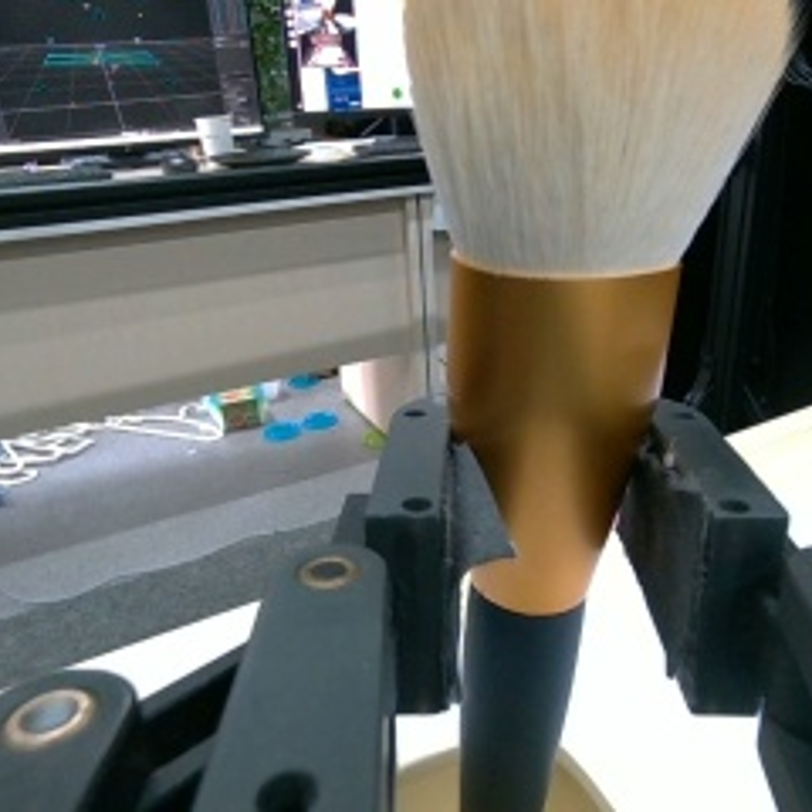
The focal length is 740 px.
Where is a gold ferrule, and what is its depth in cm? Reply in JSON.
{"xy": [559, 336], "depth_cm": 8.6}
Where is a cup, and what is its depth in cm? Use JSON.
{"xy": [211, 126], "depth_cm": 149.2}
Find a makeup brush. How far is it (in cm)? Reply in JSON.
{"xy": [590, 99], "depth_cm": 7.4}
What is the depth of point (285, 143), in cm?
170.8
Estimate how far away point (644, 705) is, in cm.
30.8
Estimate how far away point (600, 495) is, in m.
0.097
